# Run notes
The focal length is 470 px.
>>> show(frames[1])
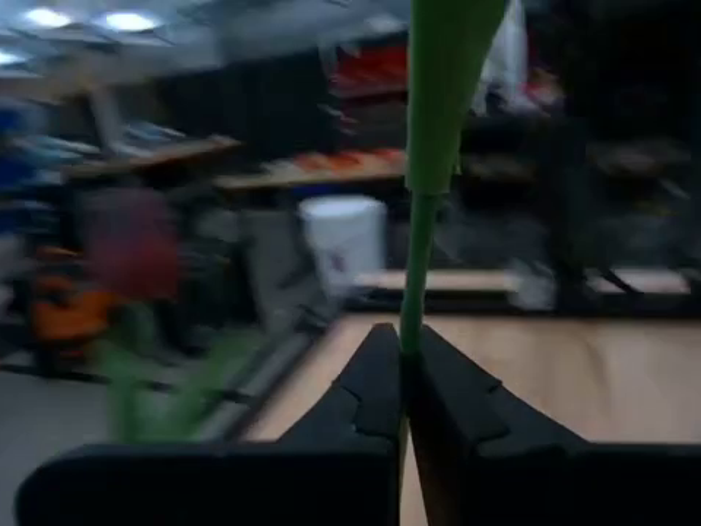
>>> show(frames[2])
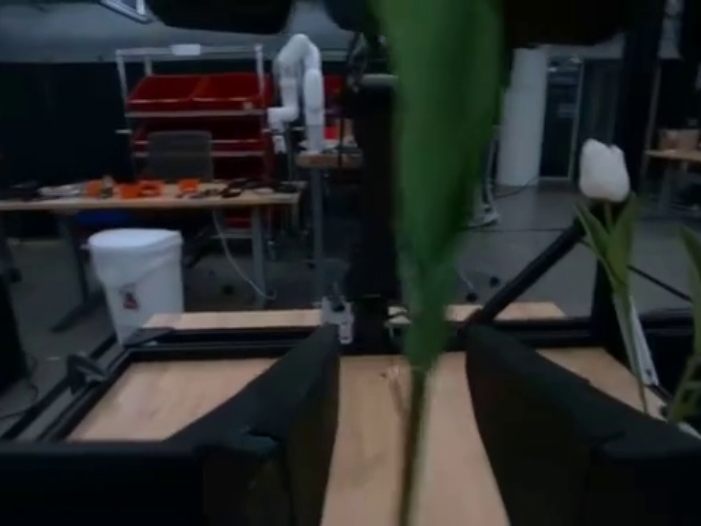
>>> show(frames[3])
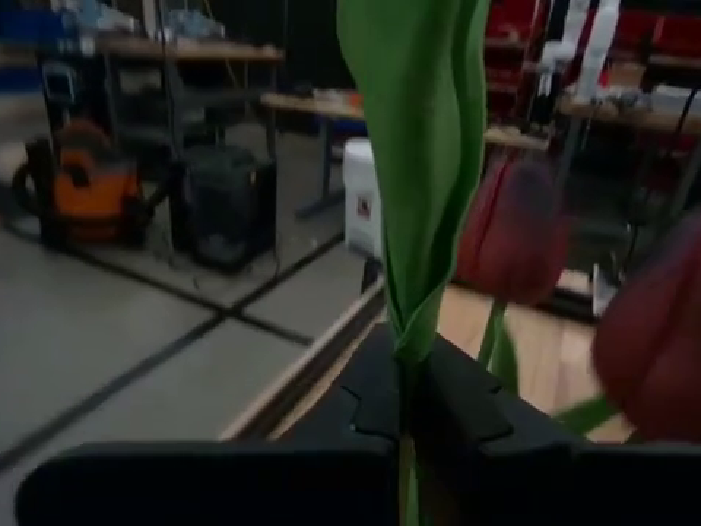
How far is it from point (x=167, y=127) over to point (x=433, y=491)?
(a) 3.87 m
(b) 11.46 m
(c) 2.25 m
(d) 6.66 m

(a)

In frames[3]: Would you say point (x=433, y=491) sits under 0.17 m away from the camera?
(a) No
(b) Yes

(b)

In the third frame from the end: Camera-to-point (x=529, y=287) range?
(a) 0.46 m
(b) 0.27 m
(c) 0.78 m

(c)

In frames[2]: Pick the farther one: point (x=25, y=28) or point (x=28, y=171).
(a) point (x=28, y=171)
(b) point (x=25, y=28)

(b)

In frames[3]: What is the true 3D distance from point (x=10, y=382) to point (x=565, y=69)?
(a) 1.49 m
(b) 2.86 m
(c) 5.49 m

(b)

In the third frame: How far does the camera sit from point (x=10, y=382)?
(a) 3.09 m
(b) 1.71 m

(b)

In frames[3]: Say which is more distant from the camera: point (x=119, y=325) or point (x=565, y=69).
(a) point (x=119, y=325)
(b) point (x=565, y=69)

(b)

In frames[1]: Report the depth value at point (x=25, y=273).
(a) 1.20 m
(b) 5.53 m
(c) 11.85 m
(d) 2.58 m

(d)

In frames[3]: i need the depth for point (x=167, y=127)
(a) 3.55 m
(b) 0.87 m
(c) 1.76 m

(a)

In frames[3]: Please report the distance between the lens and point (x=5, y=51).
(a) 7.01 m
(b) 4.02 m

(b)

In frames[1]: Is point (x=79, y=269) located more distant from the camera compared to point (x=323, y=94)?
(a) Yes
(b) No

(b)

